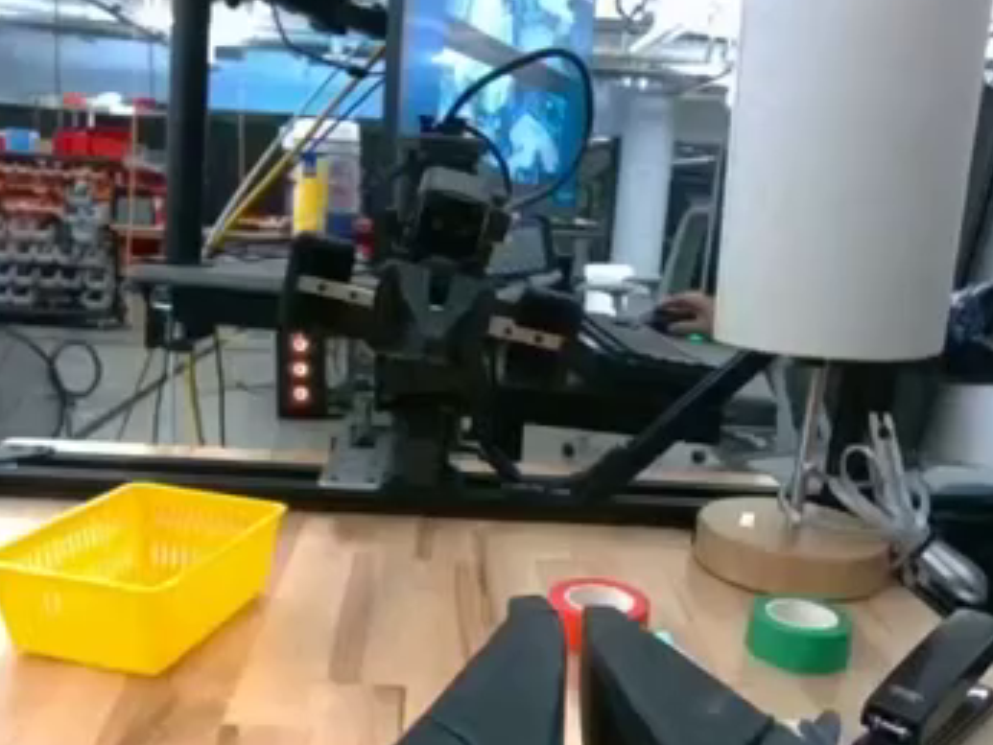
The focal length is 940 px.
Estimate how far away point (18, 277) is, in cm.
354.5
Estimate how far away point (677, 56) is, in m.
3.54
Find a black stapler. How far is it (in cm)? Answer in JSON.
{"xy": [928, 706], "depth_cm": 42.6}
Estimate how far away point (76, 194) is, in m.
3.51
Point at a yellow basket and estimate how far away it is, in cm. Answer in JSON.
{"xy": [79, 605], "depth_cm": 46.9}
